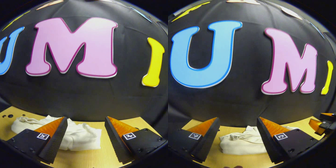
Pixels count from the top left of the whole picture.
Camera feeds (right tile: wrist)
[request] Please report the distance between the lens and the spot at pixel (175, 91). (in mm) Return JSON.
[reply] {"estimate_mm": 233}
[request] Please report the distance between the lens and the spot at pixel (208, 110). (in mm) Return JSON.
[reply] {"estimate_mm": 310}
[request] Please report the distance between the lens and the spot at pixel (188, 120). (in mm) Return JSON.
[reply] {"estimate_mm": 338}
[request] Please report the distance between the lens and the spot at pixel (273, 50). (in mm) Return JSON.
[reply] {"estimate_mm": 259}
